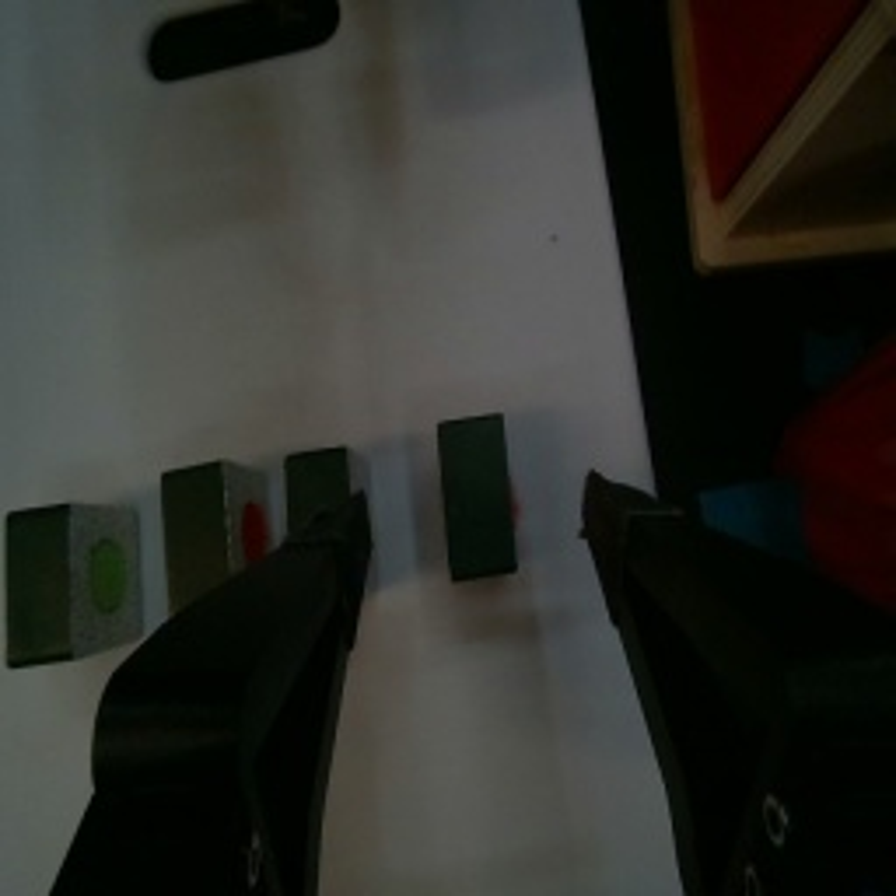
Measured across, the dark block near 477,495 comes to 1.9 centimetres.
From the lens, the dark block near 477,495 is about 17.0 centimetres away.
